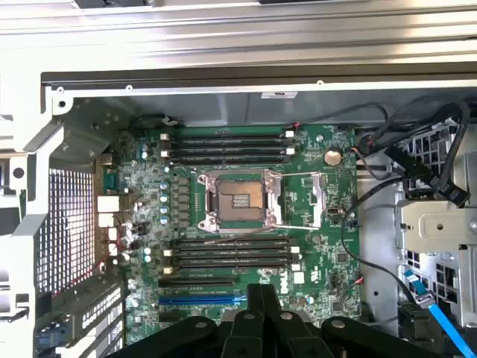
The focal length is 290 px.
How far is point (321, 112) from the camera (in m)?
0.310
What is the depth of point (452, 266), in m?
0.283
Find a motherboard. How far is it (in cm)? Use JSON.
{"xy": [231, 208], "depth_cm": 35.6}
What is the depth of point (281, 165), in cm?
36.0
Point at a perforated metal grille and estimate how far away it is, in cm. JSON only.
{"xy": [65, 259], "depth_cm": 26.8}
